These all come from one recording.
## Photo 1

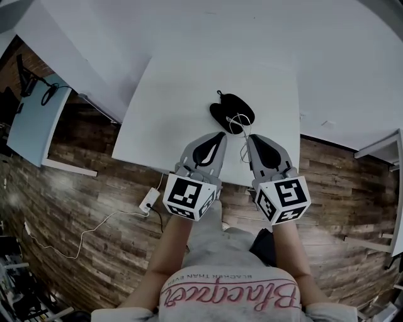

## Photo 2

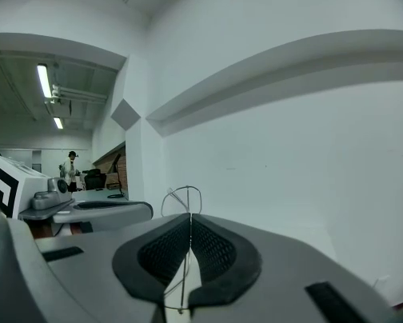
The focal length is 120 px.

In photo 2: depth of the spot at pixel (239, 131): 23.0in.
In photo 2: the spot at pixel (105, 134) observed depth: 80.7in.
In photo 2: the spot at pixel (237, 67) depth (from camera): 16.9in.
